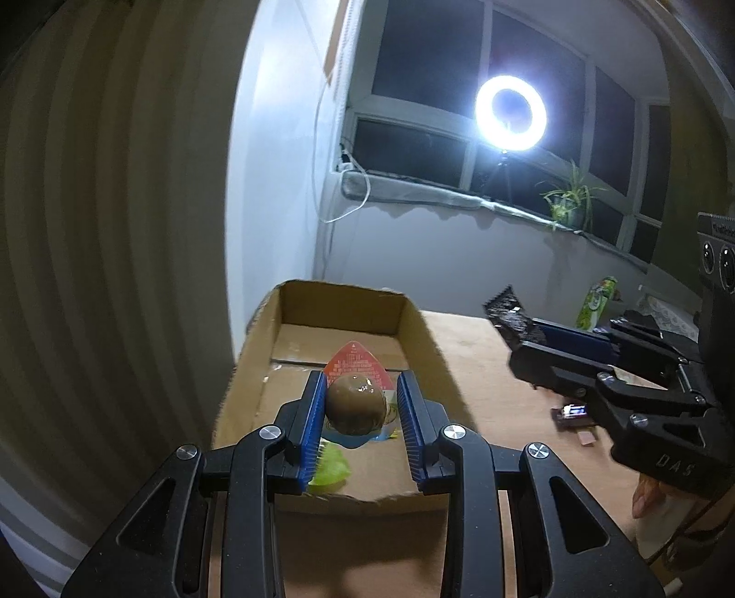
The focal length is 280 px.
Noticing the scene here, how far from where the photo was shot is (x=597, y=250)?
0.832m

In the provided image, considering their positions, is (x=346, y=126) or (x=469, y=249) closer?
(x=469, y=249)

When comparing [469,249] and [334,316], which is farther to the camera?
[469,249]

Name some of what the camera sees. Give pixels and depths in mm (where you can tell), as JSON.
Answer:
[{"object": "packaged brown egg snack", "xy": [356, 403], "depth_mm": 105}, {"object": "green bag", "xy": [597, 304], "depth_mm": 867}, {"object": "wooden table", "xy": [487, 364], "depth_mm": 352}, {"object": "ring light", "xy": [511, 112]}, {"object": "green packet", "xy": [330, 470]}, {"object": "open cardboard box", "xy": [416, 331], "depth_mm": 312}]

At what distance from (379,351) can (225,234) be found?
0.233m

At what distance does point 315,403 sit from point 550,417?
12.12 inches

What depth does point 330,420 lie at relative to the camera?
0.109 meters

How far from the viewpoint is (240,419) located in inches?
7.09

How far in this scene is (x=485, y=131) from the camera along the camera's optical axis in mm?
745

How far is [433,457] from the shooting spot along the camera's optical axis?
70mm

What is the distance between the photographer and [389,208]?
769 millimetres

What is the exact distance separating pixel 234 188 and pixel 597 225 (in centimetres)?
232.9

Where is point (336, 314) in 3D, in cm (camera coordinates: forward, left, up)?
(35.8, 3.3, -0.9)

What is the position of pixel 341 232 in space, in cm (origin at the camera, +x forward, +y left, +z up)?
(79.3, 6.0, 21.5)

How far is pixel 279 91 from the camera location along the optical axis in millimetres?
193

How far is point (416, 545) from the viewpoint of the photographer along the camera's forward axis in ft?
0.463

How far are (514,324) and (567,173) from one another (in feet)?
6.420

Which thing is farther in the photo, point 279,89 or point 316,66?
point 316,66
